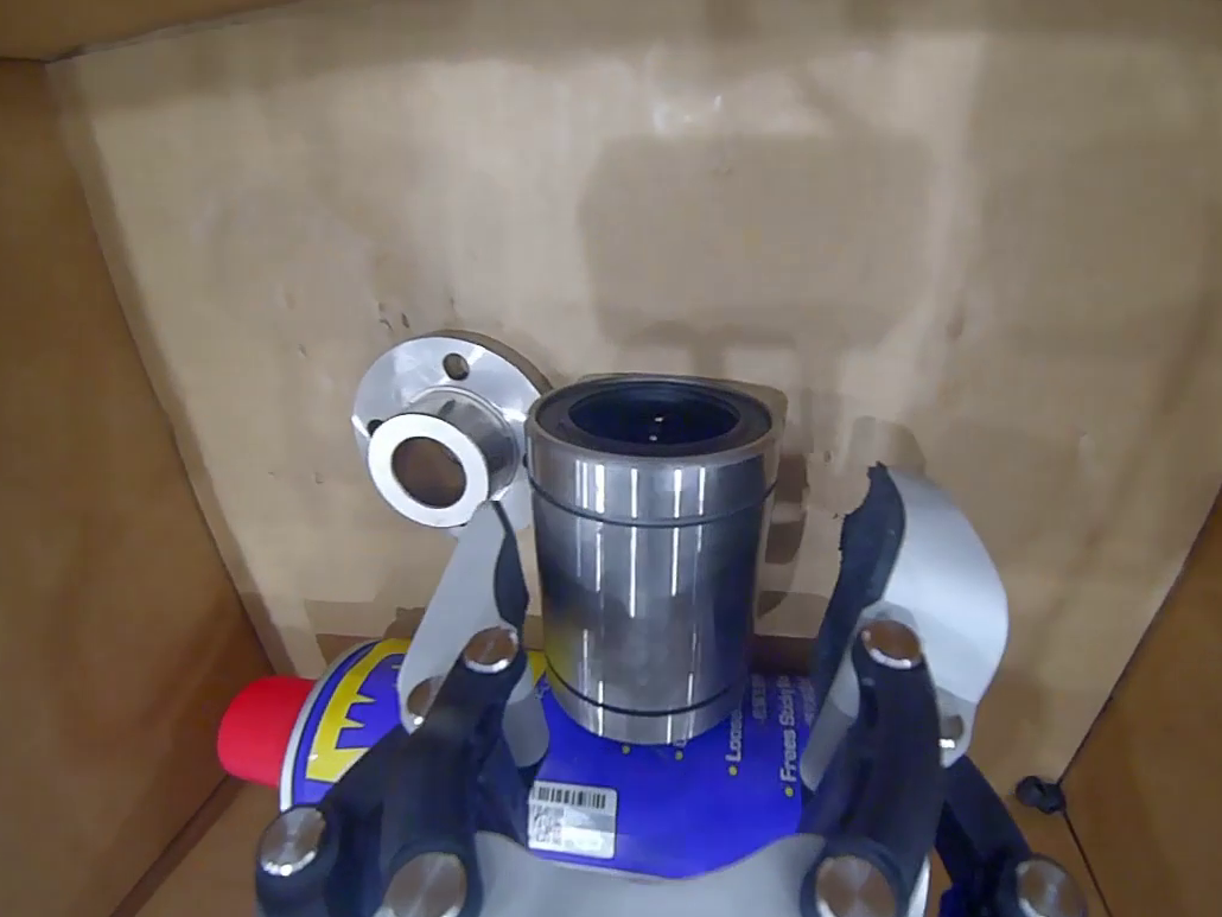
how wide would u say the shiny metal cylinder at 651,478 is
(in millimeters) Just the number.
=> 43
What depth does the camera see the round flange at 440,409 at? (in millimeters) Just the number.
=> 131
Depth estimate for the shiny metal cylinder at 651,478, please. (in millimeters) Just the number.
=> 93
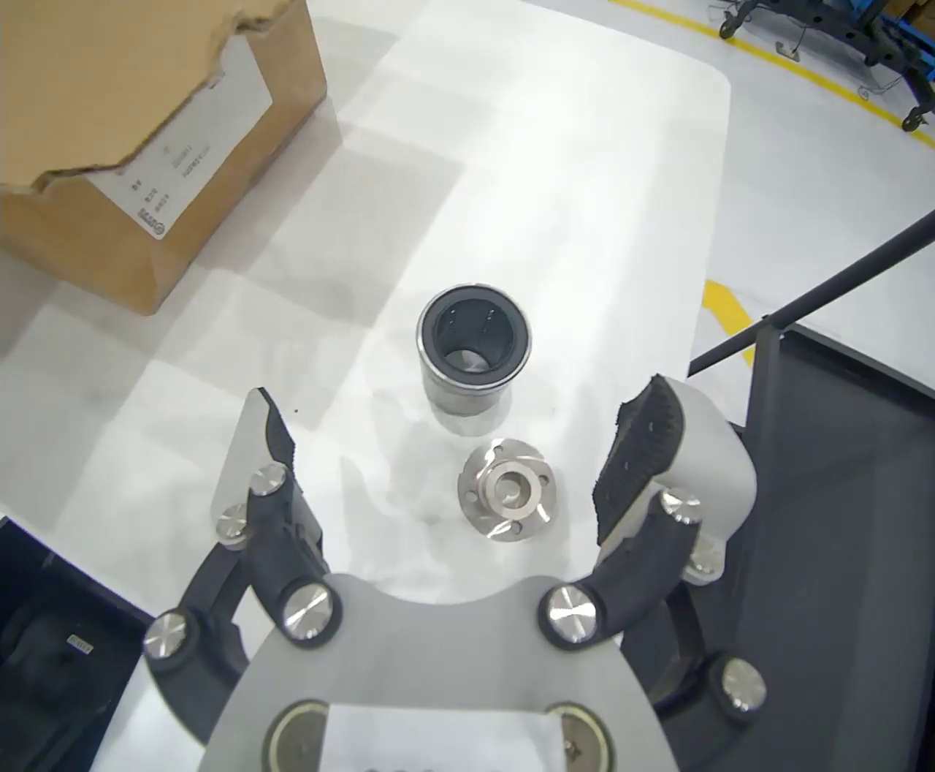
how wide would u say the small metal flange at 505,483 is
(in millimeters) Just the number.
=> 55
What depth does the camera see the small metal flange at 505,483 at? (in millimeters) Just the number.
=> 191
